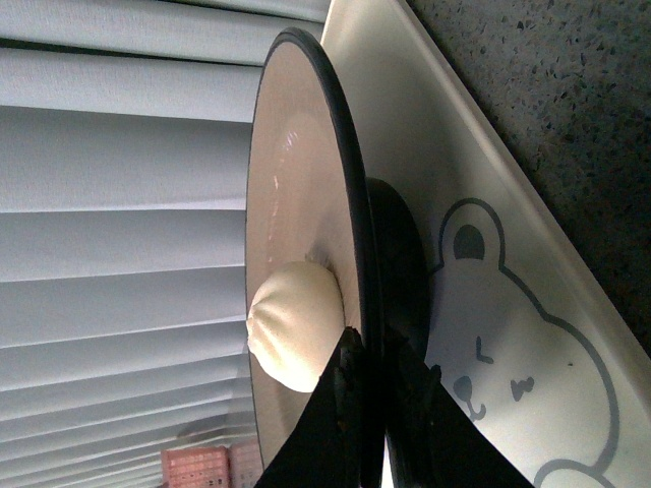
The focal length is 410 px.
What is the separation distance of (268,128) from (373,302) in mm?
164

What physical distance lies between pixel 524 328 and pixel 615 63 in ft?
0.231

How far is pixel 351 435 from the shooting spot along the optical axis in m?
0.065

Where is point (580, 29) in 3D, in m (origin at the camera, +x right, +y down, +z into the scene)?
(0.064, -0.055, 0.100)

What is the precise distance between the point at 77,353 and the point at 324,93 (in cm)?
69.3

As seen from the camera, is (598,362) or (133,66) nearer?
(598,362)

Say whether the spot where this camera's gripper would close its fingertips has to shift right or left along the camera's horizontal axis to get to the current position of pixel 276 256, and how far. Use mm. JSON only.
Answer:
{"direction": "left", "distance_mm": 40}

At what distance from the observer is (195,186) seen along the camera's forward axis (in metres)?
0.387

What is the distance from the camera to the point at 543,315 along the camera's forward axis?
0.109 metres

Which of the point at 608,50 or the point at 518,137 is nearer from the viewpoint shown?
the point at 608,50

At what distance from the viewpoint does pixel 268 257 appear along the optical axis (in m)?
0.268

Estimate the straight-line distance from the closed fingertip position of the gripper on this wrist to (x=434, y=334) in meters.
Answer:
0.070

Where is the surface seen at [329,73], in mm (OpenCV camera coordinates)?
(1, -45, 104)

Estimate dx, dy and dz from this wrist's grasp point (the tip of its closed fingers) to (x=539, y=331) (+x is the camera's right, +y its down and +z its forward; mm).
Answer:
(51, 0, 10)

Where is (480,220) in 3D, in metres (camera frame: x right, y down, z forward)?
(0.050, -0.009, 0.132)

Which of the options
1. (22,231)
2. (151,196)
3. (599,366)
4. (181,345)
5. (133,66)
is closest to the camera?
(599,366)

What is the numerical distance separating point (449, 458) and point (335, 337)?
0.101m

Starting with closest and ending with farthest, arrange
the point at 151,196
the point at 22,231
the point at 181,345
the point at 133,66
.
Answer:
the point at 133,66 < the point at 151,196 < the point at 22,231 < the point at 181,345

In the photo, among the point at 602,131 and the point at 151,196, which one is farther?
the point at 151,196

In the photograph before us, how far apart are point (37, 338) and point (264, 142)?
1.652ft

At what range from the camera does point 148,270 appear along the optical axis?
0.474 m

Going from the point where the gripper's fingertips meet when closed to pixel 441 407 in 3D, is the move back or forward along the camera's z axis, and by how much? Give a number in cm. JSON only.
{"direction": "back", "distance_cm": 3.0}

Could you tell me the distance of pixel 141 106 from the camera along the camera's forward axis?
1.004ft

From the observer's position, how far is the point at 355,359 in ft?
0.271

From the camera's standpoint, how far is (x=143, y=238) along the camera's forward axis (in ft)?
1.493

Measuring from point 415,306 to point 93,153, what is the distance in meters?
0.324

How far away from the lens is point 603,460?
0.093 metres
